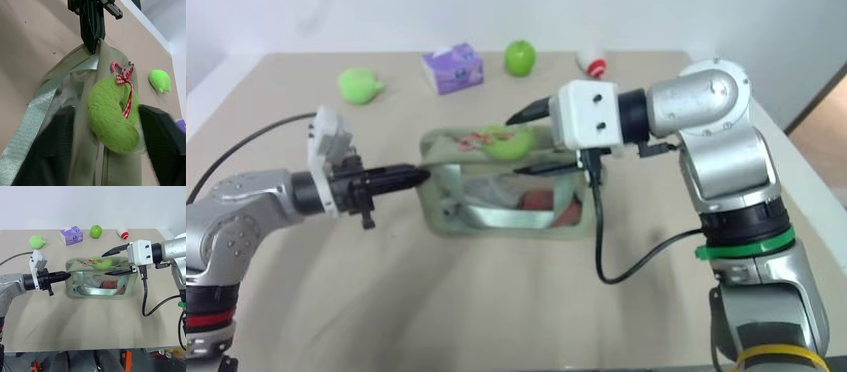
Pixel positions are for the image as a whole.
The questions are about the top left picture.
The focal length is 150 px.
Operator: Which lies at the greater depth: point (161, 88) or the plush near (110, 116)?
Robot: point (161, 88)
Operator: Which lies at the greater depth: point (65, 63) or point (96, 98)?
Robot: point (65, 63)
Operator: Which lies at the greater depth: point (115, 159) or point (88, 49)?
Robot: point (88, 49)
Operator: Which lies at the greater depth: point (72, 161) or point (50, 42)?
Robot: point (50, 42)
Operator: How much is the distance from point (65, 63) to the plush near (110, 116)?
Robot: 15.8 centimeters
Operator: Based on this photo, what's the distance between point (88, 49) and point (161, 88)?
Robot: 41.8 centimeters
